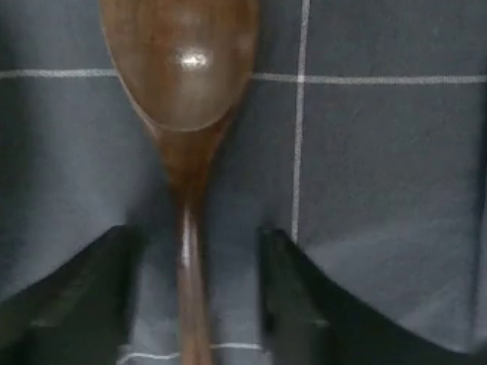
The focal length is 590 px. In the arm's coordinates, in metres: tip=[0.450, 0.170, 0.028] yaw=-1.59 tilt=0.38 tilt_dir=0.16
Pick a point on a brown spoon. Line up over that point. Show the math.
Brown spoon: at (183, 97)
Spot straight below the gripper: (195, 240)
Error right in the image ≈ -0.001 m
Error up in the image ≈ 0.042 m
Image right, in the arm's axes = (cos(yaw), sin(yaw)) = (cos(-1.59), sin(-1.59)) = (-0.019, -1.000)
Image up, in the arm's axes = (-sin(yaw), cos(yaw)) = (1.000, -0.019)
Move = error right · image right + error up · image up = -0.001 · (-0.019, -1.000) + 0.042 · (1.000, -0.019) = (0.042, 0.000) m
Goal = tip + move = (0.450, 0.170) + (0.042, 0.000) = (0.492, 0.170) m
Distance to move = √(0.042² + 0.000²) = 0.042 m
Lined up already (within 0.02 m)? 0.042 ≥ 0.02, so no
